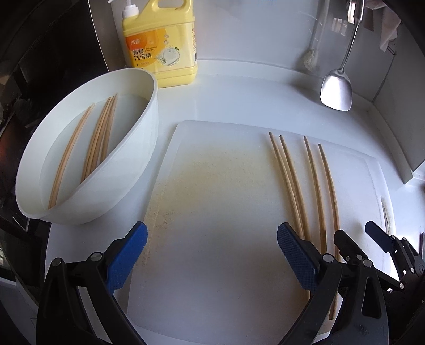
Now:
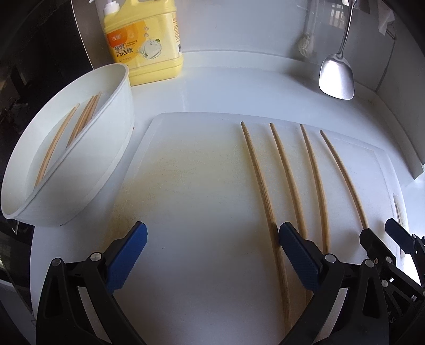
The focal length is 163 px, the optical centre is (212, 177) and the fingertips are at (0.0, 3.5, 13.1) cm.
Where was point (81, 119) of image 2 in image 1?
[102, 120]
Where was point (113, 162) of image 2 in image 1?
[144, 163]
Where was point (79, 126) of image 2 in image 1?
[101, 126]
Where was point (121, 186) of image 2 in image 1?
[154, 186]
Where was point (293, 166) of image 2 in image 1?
[298, 172]
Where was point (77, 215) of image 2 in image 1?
[105, 213]
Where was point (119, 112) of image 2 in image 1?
[153, 120]
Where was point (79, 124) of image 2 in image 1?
[100, 124]
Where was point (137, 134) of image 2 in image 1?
[161, 138]
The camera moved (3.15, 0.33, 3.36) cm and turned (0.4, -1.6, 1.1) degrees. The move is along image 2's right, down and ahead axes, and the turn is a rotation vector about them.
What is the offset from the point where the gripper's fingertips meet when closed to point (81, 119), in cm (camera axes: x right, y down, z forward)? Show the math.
In image 1: (102, 120)
Lens distortion: too large to triangulate
Estimated depth ≈ 19.2 cm
Right of the camera ≈ -21.7 cm
Down from the camera ≈ -9.6 cm
Offset = (right, down, depth) - fingertips = (-21.7, -9.6, 19.2) - (0.0, 3.5, 13.1) = (-21.7, -13.1, 6.1) cm
Between the fingers? no
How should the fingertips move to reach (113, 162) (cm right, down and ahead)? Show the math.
In image 1: (144, 163)
Lens distortion: too large to triangulate
Estimated depth ≈ 15.3 cm
Right of the camera ≈ -10.8 cm
Down from the camera ≈ -1.7 cm
Offset = (right, down, depth) - fingertips = (-10.8, -1.7, 15.3) - (0.0, 3.5, 13.1) = (-10.8, -5.2, 2.2) cm
Between the fingers? no
